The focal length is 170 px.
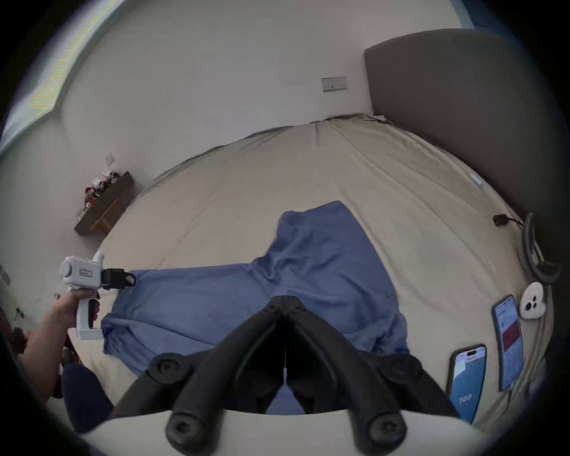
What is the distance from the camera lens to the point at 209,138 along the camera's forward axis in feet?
3.637

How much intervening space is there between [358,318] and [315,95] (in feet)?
4.048

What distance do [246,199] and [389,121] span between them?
924mm

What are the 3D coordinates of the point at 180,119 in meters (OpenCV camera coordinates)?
(-0.811, -0.846, 0.963)

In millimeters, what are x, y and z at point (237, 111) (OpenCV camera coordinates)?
(-334, -826, 976)

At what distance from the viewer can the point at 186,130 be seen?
103.9 centimetres

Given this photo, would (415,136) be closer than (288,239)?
No

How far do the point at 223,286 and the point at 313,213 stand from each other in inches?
9.26

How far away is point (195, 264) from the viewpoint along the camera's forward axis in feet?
1.134

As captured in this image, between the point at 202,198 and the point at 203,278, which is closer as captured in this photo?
the point at 203,278

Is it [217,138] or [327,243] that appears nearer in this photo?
[327,243]

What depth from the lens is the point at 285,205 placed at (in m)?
0.409

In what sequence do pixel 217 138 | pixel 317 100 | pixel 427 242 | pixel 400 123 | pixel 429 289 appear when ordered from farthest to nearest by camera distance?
pixel 217 138
pixel 317 100
pixel 400 123
pixel 427 242
pixel 429 289

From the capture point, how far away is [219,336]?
22.0 cm

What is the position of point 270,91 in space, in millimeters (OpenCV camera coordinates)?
(-96, -910, 882)

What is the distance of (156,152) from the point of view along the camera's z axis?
44.47 inches

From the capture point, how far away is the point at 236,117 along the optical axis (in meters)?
1.004

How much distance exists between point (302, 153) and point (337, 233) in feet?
1.474

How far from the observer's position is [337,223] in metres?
0.318

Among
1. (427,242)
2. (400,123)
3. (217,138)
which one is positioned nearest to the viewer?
(427,242)

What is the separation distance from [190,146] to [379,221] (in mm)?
1441

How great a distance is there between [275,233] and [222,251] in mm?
126

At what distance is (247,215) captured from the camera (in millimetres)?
424
